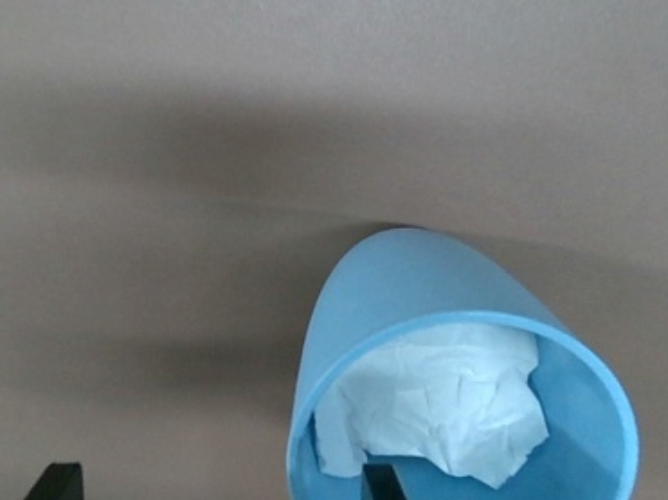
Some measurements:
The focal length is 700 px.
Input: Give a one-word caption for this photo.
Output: Cup
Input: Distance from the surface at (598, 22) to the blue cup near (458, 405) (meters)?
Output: 0.132 meters or so.
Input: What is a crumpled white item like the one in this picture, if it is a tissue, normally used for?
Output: A tissue is normally used for wiping or cleaning things, such as a nose or a small spill.
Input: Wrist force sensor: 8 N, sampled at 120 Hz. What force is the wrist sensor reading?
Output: 8 N
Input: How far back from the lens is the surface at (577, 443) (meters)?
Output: Roughly 0.180 meters.
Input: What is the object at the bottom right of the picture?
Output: It is a blue cup with a crumpled white tissue or paper inside it.
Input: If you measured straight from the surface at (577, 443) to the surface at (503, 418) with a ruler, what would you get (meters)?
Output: My estimate is 0.021 meters.
